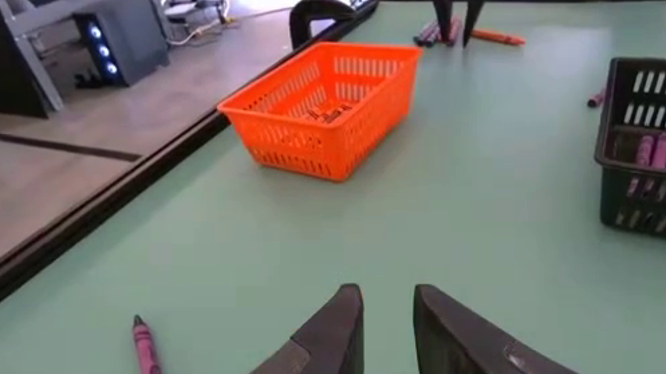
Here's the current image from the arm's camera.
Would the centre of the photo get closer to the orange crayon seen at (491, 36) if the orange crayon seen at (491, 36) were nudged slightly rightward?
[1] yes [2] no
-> [2] no
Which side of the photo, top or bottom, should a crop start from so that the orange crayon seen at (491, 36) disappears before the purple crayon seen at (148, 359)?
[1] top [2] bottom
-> [1] top
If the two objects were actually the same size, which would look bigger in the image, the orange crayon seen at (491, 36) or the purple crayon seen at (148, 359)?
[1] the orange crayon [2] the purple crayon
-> [2] the purple crayon
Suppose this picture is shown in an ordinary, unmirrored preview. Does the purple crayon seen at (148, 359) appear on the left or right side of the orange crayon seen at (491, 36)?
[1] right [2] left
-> [2] left
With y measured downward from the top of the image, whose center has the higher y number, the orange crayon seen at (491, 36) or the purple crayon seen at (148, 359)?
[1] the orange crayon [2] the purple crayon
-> [2] the purple crayon
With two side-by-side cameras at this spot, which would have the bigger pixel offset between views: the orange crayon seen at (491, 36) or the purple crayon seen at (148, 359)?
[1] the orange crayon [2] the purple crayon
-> [2] the purple crayon
